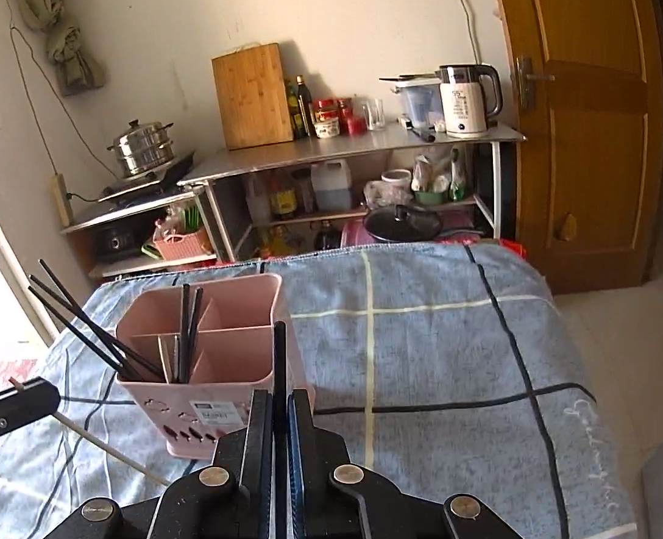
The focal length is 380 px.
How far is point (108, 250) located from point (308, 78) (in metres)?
1.199

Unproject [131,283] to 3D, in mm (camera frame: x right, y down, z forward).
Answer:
(-393, 21, 669)

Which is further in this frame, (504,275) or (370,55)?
(370,55)

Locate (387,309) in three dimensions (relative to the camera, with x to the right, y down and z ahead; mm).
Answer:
(71, 50, 473)

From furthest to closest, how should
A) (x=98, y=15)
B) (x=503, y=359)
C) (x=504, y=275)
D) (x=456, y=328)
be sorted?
1. (x=98, y=15)
2. (x=504, y=275)
3. (x=456, y=328)
4. (x=503, y=359)

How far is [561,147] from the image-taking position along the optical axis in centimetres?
116.7

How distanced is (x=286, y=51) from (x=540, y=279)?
140.2cm

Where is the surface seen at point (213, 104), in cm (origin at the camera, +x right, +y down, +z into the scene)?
(-51.0, -76.8, 154.1)

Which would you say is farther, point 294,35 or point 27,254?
point 294,35

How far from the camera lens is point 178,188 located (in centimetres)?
131.0

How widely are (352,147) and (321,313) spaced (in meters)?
0.885

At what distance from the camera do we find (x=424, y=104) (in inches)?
50.67

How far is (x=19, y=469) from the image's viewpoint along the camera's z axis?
0.294m

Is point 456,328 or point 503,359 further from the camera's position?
point 456,328

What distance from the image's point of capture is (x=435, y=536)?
62 mm

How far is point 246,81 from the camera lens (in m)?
1.440

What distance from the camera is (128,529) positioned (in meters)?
0.056

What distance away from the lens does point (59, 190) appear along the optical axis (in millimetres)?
1279

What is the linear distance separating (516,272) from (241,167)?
3.340 feet

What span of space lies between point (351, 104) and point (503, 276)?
4.114ft

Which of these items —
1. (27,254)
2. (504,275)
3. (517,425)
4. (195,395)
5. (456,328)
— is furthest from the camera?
(27,254)

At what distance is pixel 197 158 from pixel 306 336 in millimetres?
1481

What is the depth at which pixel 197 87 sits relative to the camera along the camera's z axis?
4.929 feet
